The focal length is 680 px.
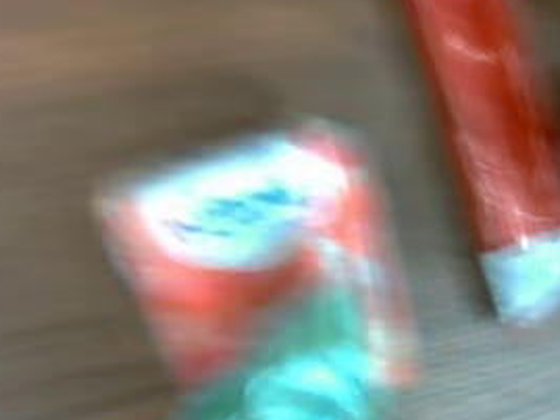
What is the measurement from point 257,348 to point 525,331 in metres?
0.105

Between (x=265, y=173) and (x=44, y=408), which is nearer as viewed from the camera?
(x=265, y=173)

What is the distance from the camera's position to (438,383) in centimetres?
21.1

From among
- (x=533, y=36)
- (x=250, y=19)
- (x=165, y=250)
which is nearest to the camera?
(x=165, y=250)

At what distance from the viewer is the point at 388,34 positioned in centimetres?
18.6

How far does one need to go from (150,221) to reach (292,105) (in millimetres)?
52

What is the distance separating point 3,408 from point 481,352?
0.461 feet

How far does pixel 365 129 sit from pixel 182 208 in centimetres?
6.2

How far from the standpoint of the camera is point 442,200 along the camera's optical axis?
0.655 feet

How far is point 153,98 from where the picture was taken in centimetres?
17.2

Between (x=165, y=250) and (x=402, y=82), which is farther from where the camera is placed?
(x=402, y=82)

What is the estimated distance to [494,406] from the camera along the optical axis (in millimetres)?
219

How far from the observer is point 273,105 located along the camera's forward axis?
7.09 inches

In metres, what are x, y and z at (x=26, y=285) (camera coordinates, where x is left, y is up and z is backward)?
(0.060, -0.019, -0.170)

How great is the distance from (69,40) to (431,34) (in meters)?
0.092

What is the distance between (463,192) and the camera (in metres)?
0.200

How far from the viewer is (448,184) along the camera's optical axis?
0.199 m

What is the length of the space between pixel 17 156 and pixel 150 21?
0.044 metres

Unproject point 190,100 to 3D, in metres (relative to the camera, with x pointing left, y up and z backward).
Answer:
(0.021, 0.027, -0.174)

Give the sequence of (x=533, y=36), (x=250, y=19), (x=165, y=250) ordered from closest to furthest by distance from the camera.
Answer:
1. (x=165, y=250)
2. (x=250, y=19)
3. (x=533, y=36)

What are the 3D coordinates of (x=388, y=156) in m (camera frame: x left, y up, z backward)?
(-0.031, 0.015, -0.192)

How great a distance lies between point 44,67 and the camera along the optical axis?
0.537 feet

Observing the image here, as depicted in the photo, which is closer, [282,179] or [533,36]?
[282,179]
